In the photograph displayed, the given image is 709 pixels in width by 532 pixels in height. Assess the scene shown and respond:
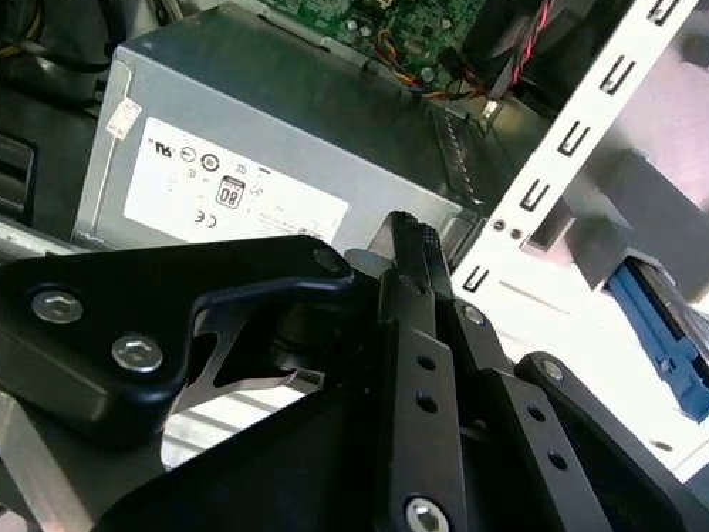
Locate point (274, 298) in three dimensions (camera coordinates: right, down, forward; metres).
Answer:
(-0.014, 0.006, 0.102)

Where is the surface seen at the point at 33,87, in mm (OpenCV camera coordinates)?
(-192, -107, 340)

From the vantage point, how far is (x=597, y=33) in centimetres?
17.3

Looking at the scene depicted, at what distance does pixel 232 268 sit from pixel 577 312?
1.227 feet

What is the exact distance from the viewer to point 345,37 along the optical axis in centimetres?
31.4

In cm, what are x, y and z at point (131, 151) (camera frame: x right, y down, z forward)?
(-8.1, -4.1, 20.5)

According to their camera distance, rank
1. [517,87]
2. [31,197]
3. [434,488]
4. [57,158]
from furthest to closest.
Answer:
1. [57,158]
2. [31,197]
3. [517,87]
4. [434,488]

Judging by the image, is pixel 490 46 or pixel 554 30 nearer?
pixel 554 30

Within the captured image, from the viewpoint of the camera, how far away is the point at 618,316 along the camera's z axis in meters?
0.42

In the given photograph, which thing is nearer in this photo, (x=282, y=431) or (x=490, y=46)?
(x=282, y=431)

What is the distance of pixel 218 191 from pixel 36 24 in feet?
0.64

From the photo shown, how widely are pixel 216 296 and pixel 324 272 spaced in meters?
0.03

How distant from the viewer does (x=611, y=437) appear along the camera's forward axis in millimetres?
96

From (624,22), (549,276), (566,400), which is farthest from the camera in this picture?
(549,276)

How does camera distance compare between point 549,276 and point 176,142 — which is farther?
point 549,276

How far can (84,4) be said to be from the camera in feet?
1.05

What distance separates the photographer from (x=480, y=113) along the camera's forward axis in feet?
1.05

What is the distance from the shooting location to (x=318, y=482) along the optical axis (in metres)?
0.07

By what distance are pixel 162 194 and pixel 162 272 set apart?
0.431ft

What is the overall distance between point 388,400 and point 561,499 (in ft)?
0.09

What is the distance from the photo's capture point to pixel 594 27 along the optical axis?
17.5 cm

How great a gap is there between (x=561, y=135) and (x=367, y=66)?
0.18m

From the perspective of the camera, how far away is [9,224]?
8.43 inches
